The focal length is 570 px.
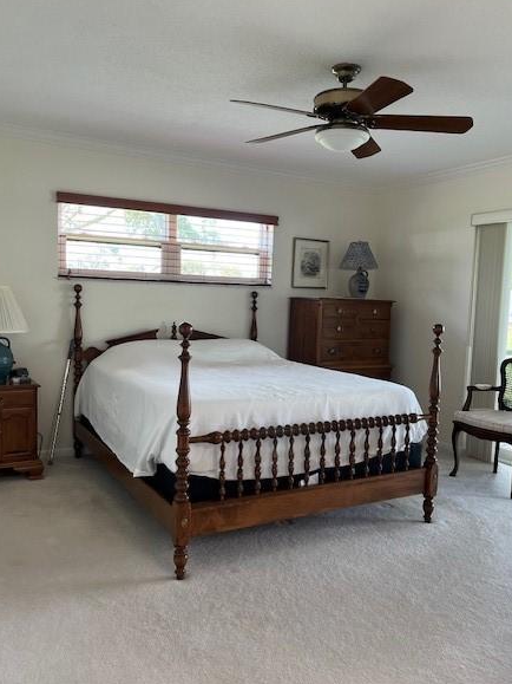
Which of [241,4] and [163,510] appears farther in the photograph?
[163,510]

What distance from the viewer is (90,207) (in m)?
4.54

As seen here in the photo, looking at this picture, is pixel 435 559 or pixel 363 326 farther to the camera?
pixel 363 326

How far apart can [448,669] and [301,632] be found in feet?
1.83

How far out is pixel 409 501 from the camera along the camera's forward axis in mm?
3754

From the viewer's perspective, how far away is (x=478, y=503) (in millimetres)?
3732

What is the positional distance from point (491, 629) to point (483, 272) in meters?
3.22

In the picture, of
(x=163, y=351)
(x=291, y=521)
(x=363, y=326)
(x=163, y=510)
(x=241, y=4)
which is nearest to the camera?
(x=241, y=4)

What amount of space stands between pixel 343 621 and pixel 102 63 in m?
2.87

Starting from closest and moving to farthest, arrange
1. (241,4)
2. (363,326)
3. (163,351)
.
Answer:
(241,4) < (163,351) < (363,326)

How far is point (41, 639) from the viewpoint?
2.15 m

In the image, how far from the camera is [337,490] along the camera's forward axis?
3.09m

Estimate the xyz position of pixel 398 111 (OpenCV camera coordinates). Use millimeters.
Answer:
(878, -1420, 3522)

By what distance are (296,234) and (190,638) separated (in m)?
3.99

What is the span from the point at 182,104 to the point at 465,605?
3120 mm

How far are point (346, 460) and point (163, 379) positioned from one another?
1196 millimetres

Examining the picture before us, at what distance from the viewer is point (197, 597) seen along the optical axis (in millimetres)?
2493

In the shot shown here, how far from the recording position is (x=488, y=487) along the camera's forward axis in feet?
13.4

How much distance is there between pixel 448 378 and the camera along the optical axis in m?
5.16

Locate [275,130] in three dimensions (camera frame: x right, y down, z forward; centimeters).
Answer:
(14, -149, 404)

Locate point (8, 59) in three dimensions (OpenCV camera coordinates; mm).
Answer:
(-1251, -1427, 2898)

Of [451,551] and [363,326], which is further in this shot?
[363,326]

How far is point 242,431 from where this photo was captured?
2.75 meters
